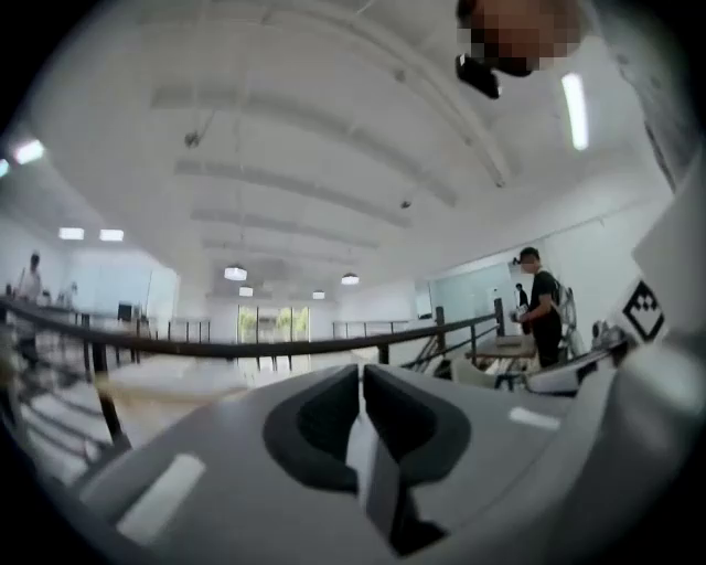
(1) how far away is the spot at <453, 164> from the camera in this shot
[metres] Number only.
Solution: 2.64
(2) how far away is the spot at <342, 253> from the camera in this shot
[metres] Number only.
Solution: 5.80
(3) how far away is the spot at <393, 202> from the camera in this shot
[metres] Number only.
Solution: 3.74
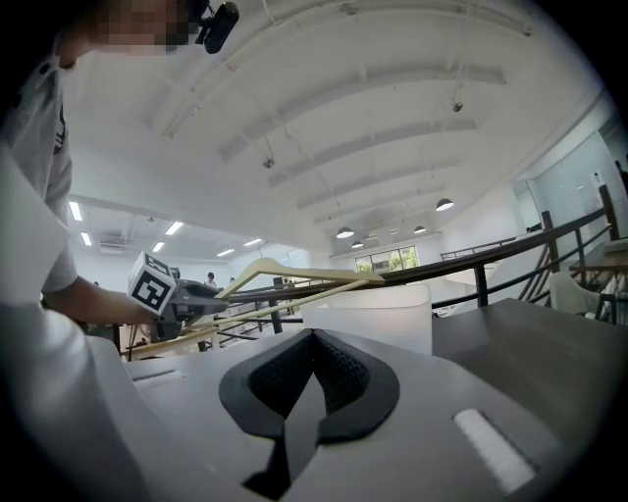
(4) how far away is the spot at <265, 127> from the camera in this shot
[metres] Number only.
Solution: 2.01
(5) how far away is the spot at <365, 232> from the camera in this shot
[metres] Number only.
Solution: 6.79
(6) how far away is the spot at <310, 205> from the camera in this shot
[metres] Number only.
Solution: 4.69
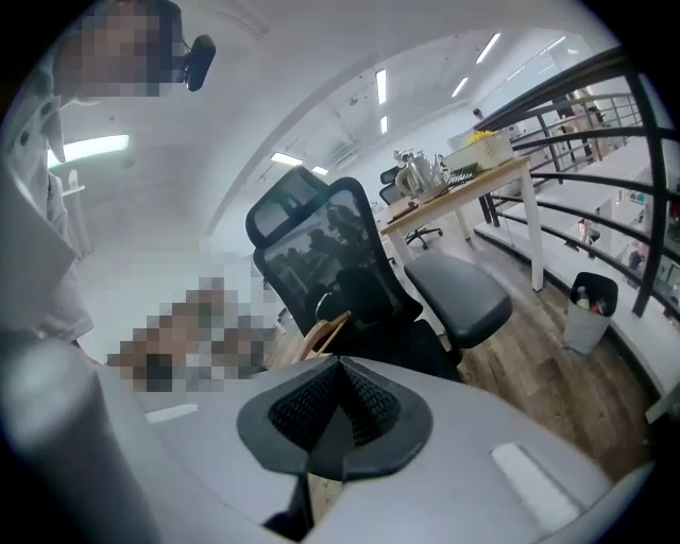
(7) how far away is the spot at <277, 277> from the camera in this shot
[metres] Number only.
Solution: 0.63
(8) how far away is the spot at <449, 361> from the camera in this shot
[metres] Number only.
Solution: 0.35
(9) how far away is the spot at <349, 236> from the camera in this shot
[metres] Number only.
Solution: 0.53
